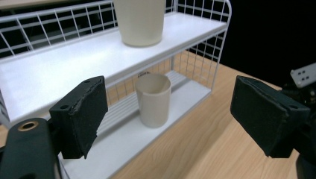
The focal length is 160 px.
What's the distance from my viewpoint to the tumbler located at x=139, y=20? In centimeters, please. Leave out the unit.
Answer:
22.6
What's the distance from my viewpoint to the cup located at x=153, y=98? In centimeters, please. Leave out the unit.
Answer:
30.0
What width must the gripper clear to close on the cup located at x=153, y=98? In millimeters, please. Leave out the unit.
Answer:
62
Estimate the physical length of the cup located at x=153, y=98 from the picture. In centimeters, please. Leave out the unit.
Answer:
11.8
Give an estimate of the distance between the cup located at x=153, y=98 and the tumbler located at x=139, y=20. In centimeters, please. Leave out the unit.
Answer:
13.6
